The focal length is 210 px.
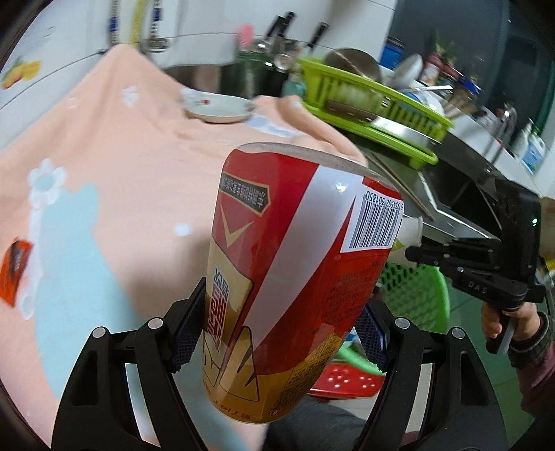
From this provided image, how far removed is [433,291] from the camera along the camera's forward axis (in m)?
0.308

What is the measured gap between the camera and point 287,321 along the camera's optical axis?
6.2 centimetres

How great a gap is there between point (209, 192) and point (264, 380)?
26.1 centimetres

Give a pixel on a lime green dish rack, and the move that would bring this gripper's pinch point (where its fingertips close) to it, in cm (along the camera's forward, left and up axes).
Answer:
(375, 108), offset (28.3, -22.7, 30.7)

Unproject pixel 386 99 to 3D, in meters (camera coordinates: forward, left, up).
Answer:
(0.388, -0.250, 0.288)

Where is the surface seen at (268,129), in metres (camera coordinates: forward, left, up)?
(0.462, 0.023, 0.220)

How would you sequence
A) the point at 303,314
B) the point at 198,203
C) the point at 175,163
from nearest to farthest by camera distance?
the point at 303,314
the point at 198,203
the point at 175,163

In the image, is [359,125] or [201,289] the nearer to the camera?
[201,289]

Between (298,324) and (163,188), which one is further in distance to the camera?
(163,188)

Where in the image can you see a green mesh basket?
(416, 298)

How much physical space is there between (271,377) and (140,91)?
515 mm

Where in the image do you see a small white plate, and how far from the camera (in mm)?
(219,108), 494 mm

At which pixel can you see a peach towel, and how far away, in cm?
[139, 167], 30.3 cm

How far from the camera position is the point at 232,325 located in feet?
0.229

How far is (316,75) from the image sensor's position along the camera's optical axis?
399mm

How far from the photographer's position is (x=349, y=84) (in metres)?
0.389

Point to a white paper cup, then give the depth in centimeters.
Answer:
(408, 236), 19.4 centimeters

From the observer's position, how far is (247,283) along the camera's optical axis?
64 millimetres

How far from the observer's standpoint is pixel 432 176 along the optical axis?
0.729 metres

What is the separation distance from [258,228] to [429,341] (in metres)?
0.082

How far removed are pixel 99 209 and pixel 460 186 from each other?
1.191 m

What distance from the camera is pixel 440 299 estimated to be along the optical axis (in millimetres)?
284
